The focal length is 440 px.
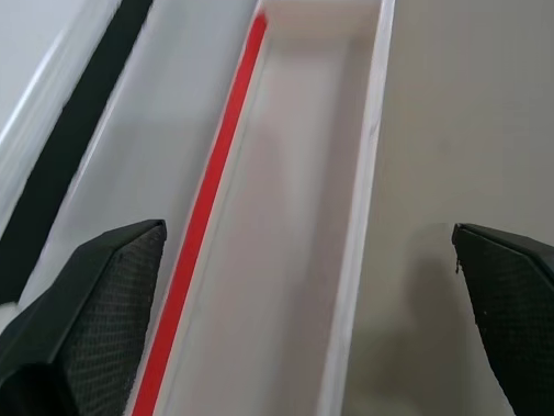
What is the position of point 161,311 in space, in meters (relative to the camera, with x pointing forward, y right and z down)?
(0.105, -0.028, 0.025)

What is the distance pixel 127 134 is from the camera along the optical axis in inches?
5.08

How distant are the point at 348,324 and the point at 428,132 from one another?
0.059m

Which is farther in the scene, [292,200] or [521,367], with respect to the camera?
[292,200]

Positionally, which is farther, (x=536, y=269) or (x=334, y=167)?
(x=334, y=167)

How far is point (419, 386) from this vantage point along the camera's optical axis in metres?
0.091

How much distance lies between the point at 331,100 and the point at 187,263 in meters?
0.064

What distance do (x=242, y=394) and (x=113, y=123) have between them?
0.087 metres

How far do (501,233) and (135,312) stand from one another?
75 mm

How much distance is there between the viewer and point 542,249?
0.247 ft

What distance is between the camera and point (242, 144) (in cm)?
12.7

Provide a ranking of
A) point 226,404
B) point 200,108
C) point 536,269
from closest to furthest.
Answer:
point 536,269 < point 226,404 < point 200,108

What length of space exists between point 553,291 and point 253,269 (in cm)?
6.6

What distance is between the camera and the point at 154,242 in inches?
3.54

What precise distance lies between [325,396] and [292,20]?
0.370 feet

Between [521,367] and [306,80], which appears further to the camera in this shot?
[306,80]

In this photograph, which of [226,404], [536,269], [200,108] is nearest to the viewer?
[536,269]

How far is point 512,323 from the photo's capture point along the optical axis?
0.078m

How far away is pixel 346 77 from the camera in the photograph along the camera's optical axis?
132mm

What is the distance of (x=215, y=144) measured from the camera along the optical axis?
121mm

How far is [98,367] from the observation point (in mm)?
64

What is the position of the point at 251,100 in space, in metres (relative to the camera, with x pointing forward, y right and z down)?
(0.133, -0.008, -0.033)

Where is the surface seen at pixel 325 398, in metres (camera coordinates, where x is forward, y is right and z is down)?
(0.083, 0.009, 0.037)
